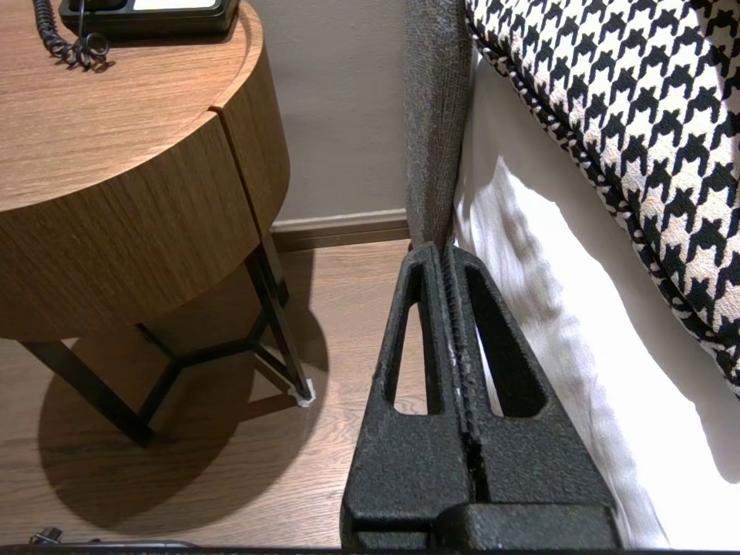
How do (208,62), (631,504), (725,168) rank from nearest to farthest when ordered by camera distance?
(725,168) < (631,504) < (208,62)

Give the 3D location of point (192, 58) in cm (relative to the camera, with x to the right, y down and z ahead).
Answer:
(-16.1, -19.9, 45.3)

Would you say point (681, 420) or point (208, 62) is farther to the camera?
point (208, 62)

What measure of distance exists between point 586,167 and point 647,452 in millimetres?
152

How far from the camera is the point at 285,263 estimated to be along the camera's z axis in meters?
1.067

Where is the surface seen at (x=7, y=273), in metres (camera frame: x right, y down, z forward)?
(-0.267, -0.003, 0.370)

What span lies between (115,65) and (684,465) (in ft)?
1.729

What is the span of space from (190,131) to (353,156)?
21.45 inches

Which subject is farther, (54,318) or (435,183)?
(435,183)

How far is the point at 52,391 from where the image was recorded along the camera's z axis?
91.6cm

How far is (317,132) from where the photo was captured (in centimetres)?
85.3

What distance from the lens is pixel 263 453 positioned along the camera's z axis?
0.809m

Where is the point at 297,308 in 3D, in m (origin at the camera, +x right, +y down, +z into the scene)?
(-0.142, 0.061, 0.990)

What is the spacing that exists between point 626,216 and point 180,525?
77.1 cm

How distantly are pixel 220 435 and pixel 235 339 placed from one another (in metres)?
0.181

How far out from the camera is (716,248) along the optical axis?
0.202 metres

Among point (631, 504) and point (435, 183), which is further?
point (435, 183)

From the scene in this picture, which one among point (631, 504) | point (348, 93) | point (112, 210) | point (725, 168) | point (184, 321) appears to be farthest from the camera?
point (184, 321)

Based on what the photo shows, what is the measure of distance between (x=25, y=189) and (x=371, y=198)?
27.15 inches

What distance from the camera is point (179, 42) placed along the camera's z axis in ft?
1.545

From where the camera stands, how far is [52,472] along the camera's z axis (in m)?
0.825

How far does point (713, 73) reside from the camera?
0.207 meters

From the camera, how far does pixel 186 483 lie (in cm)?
78.8
